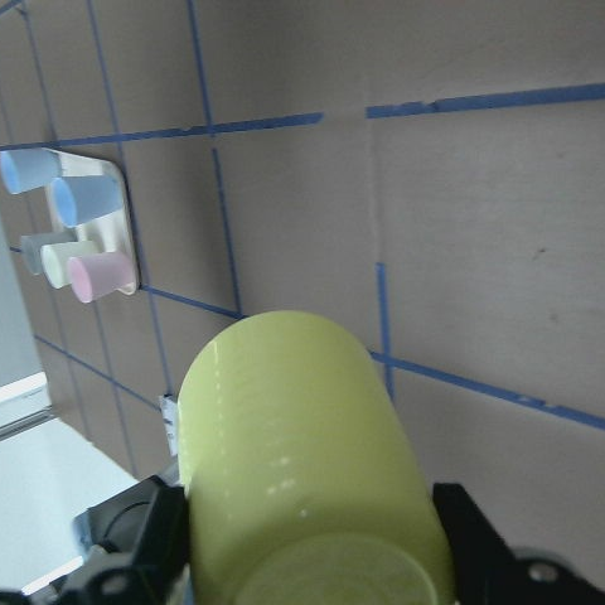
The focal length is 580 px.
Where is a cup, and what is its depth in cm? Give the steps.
Position in the image: (27, 169)
Endpoints: (1, 173), (60, 164)
Apparent span = √((60 - 1)² + (173 - 164)²) = 60 px
True span ≈ 10.6 cm
Distance = focal length × true span / apparent span = 580 × 10.6 / 60 = 102.5 cm
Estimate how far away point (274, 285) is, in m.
0.690
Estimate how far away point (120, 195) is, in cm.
90.5
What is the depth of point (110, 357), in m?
1.179
